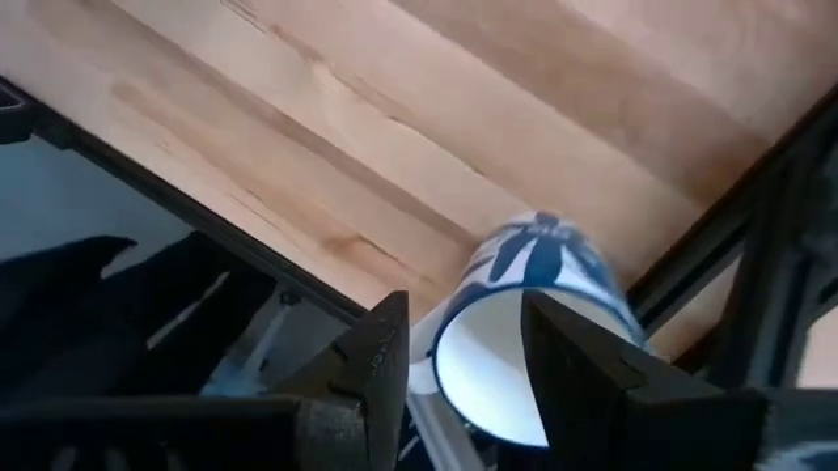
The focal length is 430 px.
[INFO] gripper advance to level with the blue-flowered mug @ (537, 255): 6.5 cm
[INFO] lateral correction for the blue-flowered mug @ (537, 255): right
